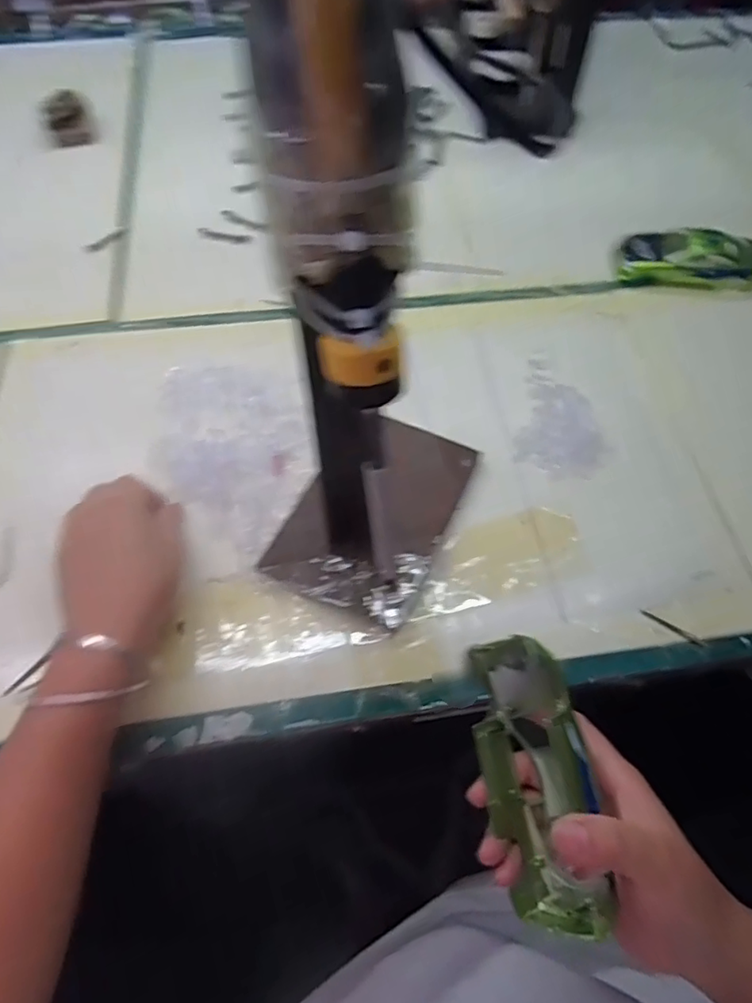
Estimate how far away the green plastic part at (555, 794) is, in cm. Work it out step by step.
Edge pixels: (513, 636), (570, 936)
Actual size ≈ 15.0 cm
Size in pixels = √((570 − 513)² + (936 − 636)²) = 305 px
Focal length ≈ 580 px
Depth = focal length × actual size / size in pixels = 580 × 15.0 / 305 = 28.5 cm
